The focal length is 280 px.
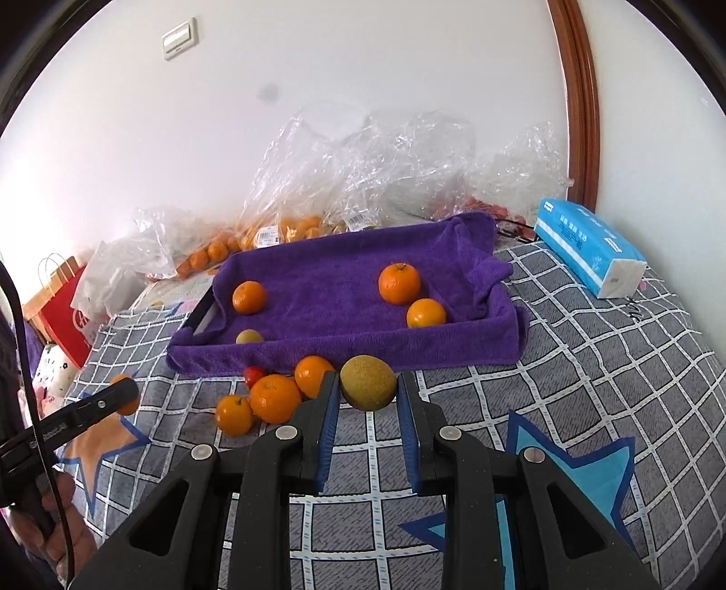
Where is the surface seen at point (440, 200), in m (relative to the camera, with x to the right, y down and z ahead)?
(0.105, -0.158, 0.376)

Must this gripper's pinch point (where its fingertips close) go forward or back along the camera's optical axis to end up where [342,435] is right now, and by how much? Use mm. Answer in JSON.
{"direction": "forward", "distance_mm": 53}

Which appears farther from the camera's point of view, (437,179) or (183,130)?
(183,130)

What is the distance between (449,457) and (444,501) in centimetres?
9.5

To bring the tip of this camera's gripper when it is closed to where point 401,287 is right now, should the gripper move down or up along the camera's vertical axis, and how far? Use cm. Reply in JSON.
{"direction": "up", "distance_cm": 5.7}

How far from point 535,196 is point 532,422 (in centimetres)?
41.0

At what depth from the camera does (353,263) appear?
0.363 metres

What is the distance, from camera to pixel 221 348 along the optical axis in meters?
0.220

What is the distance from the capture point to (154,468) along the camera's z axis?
0.154m

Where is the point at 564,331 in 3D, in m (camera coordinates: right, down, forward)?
(0.181, 0.021, 0.212)

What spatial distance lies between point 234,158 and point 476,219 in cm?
45.6

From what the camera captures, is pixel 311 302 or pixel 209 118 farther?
pixel 209 118

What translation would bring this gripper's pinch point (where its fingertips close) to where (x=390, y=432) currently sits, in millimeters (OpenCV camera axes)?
(14, 48, 50)

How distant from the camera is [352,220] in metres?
0.394

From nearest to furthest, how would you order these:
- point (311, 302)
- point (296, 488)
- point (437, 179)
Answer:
point (296, 488) < point (311, 302) < point (437, 179)

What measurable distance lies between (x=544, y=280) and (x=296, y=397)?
282 mm

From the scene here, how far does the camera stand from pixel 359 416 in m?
0.192

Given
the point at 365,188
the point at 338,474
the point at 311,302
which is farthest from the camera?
the point at 365,188

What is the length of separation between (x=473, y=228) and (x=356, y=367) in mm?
312

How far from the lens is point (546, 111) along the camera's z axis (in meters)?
0.373

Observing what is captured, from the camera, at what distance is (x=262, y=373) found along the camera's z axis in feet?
0.710

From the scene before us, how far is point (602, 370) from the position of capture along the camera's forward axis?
6.66 inches

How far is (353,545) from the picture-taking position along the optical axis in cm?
11.4

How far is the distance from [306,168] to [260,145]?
0.412 ft

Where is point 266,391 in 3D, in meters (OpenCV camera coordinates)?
(-0.074, 0.059, 0.188)

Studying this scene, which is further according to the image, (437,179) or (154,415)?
(437,179)

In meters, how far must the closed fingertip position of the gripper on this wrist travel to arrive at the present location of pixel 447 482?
0.069
